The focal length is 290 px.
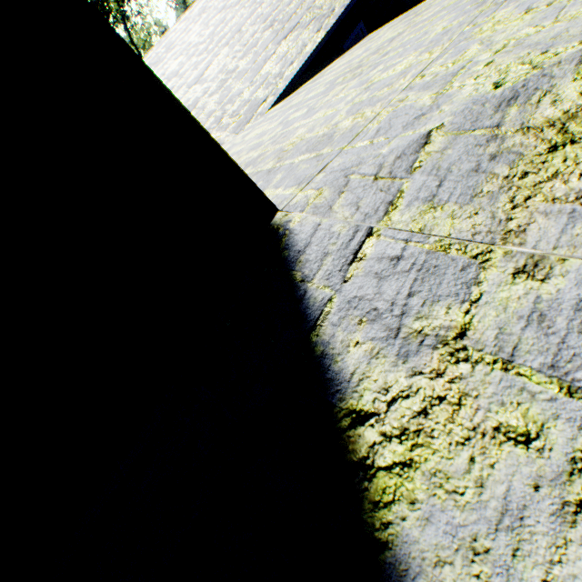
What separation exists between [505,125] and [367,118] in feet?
2.85

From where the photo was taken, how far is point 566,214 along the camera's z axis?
2.55 feet

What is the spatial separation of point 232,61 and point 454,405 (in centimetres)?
801

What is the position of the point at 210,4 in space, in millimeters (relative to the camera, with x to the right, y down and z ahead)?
(-2569, -9158, 9289)

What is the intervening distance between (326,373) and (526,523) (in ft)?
1.67

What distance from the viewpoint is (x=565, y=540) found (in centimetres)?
52

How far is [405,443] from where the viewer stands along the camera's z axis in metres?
0.70

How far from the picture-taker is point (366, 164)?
49.7 inches

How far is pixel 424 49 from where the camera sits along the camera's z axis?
2.21m

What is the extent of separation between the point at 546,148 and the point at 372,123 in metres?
0.94

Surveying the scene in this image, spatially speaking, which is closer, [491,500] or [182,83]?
[491,500]

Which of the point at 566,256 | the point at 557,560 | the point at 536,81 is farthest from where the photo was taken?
the point at 536,81

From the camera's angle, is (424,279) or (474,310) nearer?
(474,310)

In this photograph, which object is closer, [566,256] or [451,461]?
[451,461]

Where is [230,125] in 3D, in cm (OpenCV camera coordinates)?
(-107, -293, 514)

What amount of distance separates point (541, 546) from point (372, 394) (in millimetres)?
395

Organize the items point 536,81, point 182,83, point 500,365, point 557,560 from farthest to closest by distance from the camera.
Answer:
point 182,83 → point 536,81 → point 500,365 → point 557,560

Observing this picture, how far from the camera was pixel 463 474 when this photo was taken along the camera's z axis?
622 millimetres

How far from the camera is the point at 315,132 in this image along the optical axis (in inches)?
84.1

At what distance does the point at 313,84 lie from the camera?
4.40 m

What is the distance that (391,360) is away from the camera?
2.65 feet

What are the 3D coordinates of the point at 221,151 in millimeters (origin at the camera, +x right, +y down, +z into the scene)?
(-280, -563, 1173)

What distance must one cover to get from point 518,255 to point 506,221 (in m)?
0.13
